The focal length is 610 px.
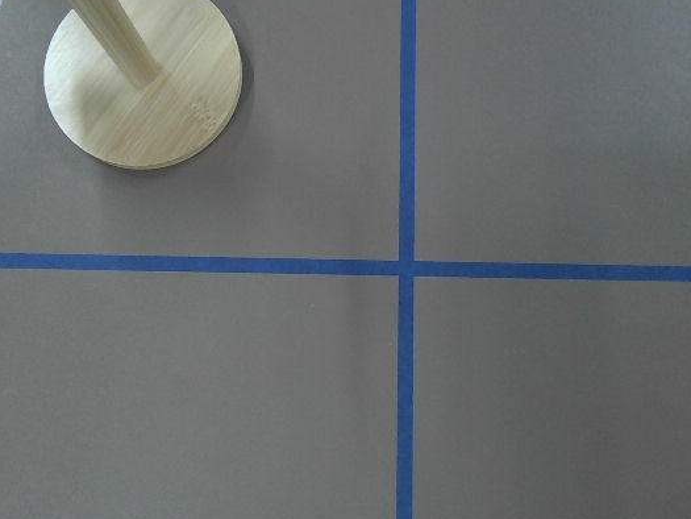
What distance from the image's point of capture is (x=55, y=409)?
380mm

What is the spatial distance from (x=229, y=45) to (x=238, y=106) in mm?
38

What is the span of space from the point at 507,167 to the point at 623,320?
0.12m

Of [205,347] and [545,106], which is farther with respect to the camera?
[545,106]

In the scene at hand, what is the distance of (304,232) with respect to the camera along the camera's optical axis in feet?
1.30

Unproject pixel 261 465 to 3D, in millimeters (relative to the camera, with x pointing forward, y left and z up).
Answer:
(377, 53, -129)

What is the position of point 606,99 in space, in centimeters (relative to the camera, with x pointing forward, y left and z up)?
(41.3, -17.3, 10.6)

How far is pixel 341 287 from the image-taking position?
393 millimetres

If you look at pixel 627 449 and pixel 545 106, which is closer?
pixel 627 449

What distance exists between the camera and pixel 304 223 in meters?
0.40

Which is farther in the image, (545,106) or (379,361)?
(545,106)

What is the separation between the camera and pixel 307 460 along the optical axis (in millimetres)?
378

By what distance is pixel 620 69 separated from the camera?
16.39 inches

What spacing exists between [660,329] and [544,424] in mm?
97

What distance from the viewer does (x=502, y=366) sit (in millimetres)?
388

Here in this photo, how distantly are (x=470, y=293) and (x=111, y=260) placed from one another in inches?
9.15

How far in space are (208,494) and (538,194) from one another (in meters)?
0.28

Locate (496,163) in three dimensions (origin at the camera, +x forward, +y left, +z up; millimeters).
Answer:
(406, -99, 62)

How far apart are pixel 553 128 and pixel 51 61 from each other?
0.33 metres

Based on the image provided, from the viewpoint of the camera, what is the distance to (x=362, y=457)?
0.38 metres

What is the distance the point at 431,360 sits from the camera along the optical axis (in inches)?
15.27
